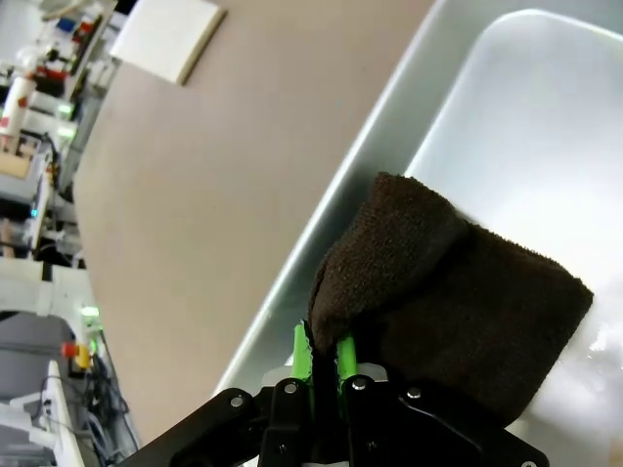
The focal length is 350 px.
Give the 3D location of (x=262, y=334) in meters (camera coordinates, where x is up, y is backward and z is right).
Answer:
(-0.051, -0.176, -0.025)

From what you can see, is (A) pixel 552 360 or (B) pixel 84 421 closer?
(A) pixel 552 360

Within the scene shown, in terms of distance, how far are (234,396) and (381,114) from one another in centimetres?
12.9

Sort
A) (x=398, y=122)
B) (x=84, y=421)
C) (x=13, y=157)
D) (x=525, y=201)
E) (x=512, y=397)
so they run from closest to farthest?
(x=512, y=397)
(x=525, y=201)
(x=398, y=122)
(x=84, y=421)
(x=13, y=157)

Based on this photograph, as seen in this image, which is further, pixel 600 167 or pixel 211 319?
pixel 211 319

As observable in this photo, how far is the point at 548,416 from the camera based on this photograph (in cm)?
10.4

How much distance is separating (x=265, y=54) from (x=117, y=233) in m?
0.30

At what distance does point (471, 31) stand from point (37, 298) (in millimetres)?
789

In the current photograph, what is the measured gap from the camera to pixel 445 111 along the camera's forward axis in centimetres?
15.9

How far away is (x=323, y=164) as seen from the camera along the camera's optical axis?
0.686ft

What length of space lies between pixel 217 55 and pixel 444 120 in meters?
0.28

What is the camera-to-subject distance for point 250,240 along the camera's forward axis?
0.24 m

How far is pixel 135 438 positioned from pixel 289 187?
0.65 meters

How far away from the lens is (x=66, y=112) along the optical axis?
5.948 feet

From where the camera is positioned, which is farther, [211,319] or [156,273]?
[156,273]

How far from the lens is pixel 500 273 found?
12.0 centimetres

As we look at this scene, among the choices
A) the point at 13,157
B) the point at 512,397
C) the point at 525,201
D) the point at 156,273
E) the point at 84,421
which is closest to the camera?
the point at 512,397

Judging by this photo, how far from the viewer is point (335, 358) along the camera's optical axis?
122 millimetres

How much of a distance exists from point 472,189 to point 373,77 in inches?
3.76

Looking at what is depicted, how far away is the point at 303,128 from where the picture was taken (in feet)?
0.74

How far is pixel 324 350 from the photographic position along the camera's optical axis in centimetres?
12.5

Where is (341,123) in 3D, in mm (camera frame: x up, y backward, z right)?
(65, -206, 18)

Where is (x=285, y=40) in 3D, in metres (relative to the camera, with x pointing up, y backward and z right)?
(0.159, -0.265, -0.022)
